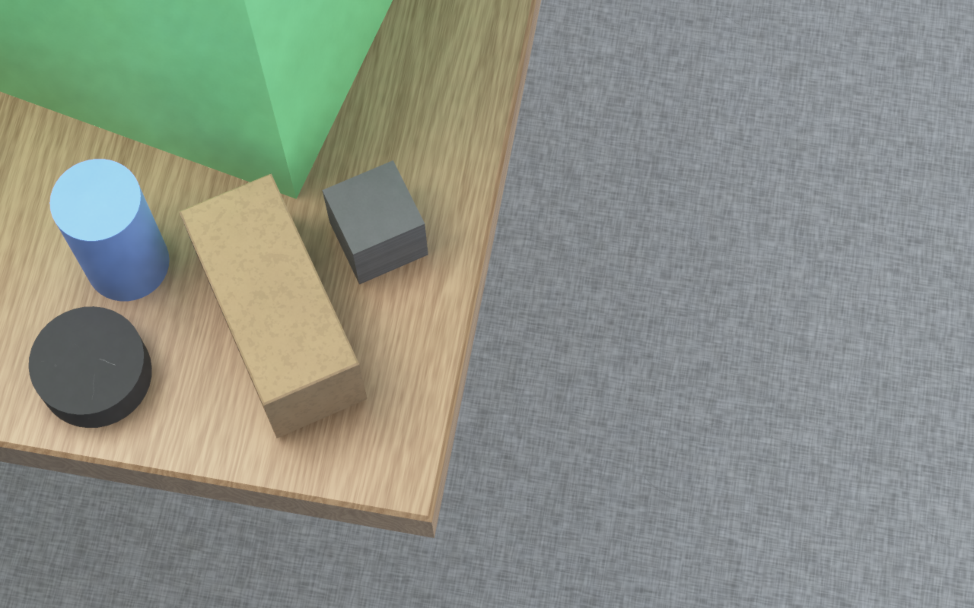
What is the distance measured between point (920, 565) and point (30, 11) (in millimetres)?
910

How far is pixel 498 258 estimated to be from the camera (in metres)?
1.487

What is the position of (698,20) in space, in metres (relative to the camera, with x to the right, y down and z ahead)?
(0.188, -0.253, 1.571)

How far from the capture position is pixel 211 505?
1.410 metres

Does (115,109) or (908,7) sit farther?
(908,7)

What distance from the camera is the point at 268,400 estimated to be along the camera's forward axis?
707 mm

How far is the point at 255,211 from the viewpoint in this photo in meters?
0.738

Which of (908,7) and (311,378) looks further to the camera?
(908,7)

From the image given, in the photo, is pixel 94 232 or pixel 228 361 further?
pixel 228 361

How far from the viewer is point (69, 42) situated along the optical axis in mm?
730

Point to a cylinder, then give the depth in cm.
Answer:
[110, 229], 71.4 cm

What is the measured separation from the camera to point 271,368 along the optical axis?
71.2cm

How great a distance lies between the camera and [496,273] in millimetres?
1482

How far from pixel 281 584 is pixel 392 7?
0.675 metres

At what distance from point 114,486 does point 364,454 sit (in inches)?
28.37

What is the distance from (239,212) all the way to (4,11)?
12.6 centimetres

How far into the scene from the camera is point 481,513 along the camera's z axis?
140.5cm

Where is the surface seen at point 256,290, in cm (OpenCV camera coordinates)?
(-9.4, -0.5, 72.5)

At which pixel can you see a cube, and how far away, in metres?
(376, 222), 0.749 metres
